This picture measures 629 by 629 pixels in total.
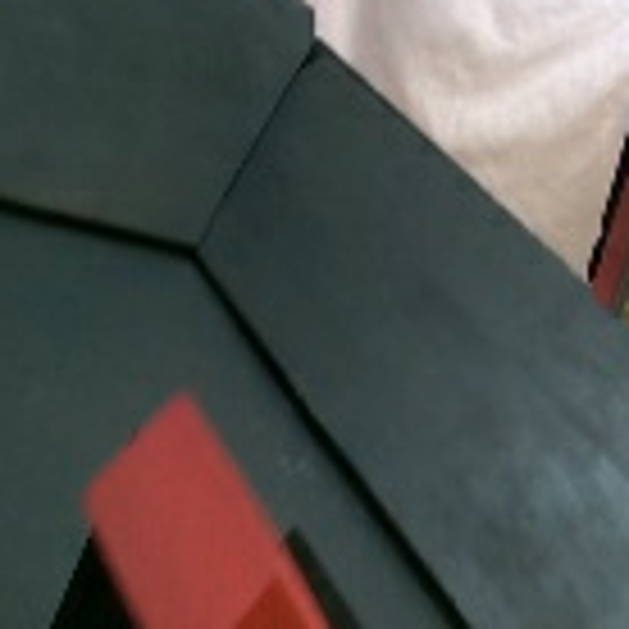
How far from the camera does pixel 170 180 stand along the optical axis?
0.538 m

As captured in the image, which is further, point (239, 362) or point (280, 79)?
point (280, 79)

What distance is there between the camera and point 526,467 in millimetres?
430

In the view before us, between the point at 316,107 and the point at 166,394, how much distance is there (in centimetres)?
28.4

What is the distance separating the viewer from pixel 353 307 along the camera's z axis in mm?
505

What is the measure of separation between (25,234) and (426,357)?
0.835ft

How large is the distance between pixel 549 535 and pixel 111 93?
0.358 metres

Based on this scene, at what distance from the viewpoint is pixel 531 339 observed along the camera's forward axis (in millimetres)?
475

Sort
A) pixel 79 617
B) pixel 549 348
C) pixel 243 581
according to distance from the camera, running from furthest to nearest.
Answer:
pixel 549 348
pixel 79 617
pixel 243 581

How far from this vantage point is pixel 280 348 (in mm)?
495

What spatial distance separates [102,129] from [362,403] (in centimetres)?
22.3

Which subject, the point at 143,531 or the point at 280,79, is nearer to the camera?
the point at 143,531

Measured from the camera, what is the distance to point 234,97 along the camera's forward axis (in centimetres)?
59.2

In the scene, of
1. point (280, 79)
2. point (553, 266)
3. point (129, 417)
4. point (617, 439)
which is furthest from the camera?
point (280, 79)

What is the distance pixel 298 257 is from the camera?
536 millimetres

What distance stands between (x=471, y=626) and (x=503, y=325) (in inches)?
6.31

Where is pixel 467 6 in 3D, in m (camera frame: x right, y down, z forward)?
(0.154, -0.233, 0.694)

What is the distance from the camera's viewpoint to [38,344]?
1.233 ft

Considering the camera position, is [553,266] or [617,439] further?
[553,266]

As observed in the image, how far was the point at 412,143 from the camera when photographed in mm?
587

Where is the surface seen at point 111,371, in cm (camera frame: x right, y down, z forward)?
(-10.5, 2.2, 39.5)

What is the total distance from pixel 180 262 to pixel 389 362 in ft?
0.561

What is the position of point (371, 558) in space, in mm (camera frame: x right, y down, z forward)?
(33, 101, 406)
